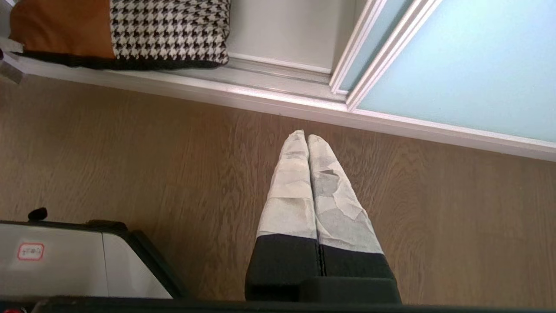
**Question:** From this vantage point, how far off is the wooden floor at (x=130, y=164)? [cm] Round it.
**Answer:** I'd estimate 67 cm.

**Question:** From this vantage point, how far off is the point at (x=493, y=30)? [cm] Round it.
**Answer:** I'd estimate 36 cm.

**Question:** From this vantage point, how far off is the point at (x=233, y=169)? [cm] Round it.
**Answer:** I'd estimate 68 cm.

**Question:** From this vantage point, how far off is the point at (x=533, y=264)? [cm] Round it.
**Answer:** I'd estimate 69 cm.

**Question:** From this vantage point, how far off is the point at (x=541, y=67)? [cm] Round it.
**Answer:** I'd estimate 42 cm.

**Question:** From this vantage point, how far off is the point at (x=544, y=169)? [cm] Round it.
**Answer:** I'd estimate 75 cm.

